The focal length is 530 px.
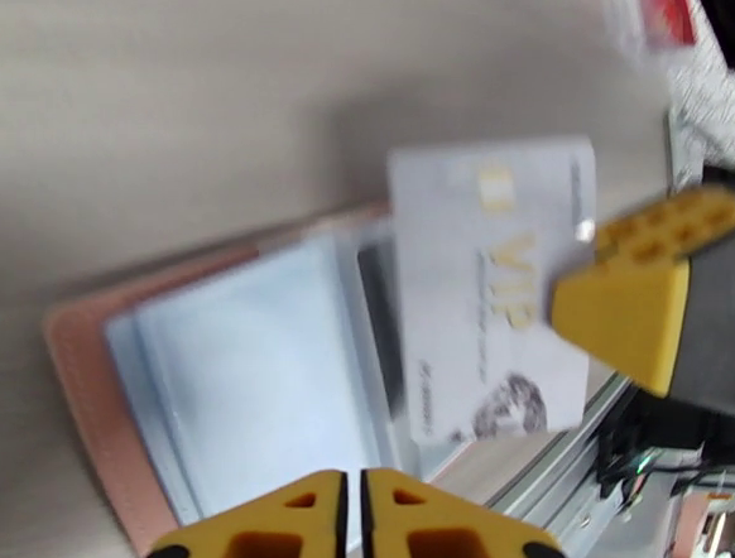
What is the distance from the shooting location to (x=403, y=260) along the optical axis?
0.452 ft

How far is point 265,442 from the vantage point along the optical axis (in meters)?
0.139

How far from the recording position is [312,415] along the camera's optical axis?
15.0 centimetres

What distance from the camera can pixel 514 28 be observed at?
24.9cm

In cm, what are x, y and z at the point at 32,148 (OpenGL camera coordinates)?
(-7.2, 2.7, -9.4)

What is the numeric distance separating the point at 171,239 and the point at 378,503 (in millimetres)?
79

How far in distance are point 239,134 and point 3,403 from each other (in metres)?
0.091

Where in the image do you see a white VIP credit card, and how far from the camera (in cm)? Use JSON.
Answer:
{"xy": [490, 289], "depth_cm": 13.9}

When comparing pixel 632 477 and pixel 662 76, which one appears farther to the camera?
pixel 662 76

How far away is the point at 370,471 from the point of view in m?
0.089

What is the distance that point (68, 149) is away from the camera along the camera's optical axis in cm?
10.1

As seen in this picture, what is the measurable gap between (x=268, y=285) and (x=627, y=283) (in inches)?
3.65

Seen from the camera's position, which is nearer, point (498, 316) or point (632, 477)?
point (498, 316)

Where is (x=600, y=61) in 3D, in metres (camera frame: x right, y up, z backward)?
(0.185, 0.165, -0.357)

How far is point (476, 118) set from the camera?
218 mm

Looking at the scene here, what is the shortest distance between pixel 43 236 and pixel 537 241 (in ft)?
0.393

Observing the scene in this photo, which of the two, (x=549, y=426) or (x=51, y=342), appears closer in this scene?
(x=51, y=342)

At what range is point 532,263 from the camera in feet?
0.445
